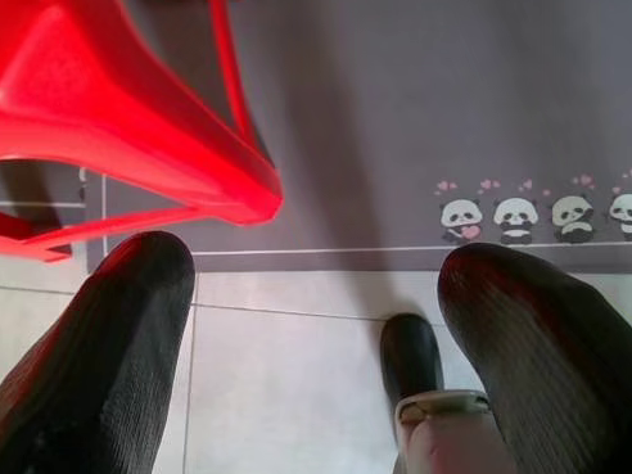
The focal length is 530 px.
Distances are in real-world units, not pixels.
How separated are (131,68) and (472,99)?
1.543ft

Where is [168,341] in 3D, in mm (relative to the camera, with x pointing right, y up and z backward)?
(-25, -17, -86)

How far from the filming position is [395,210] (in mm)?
642

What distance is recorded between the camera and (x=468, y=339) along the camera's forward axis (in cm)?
9.5

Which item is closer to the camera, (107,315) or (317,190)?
(107,315)

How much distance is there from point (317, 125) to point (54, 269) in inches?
15.89

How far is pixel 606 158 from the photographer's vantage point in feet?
2.077

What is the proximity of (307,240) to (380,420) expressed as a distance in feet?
0.789

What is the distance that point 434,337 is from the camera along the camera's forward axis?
645 mm

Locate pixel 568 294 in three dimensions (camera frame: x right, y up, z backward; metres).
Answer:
(0.035, -0.008, -0.074)

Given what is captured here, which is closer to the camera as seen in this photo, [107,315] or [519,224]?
[107,315]

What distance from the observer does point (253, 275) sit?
656 mm

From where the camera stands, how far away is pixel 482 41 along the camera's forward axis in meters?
0.637

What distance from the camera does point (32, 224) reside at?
0.668 m

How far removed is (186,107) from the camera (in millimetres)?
349

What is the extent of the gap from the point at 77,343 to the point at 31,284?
0.727 meters

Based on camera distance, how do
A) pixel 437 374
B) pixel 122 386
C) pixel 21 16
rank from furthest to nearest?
pixel 437 374 > pixel 21 16 > pixel 122 386

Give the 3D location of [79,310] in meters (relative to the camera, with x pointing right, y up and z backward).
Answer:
(-0.032, -0.010, -0.068)

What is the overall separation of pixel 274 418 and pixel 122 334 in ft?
2.073

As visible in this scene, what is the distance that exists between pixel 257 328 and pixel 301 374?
3.14 inches

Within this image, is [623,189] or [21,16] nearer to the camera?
[21,16]

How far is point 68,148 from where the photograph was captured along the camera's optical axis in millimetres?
277

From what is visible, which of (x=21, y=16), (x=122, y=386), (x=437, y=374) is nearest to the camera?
(x=122, y=386)
